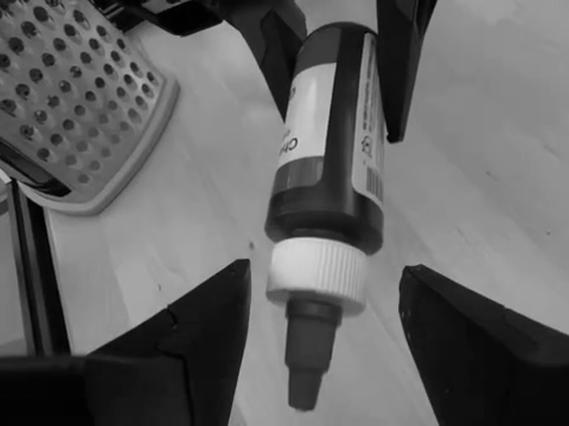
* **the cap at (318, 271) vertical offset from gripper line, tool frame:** up: 1 cm
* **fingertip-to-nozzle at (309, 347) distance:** 2 cm
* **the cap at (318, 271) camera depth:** 9 cm
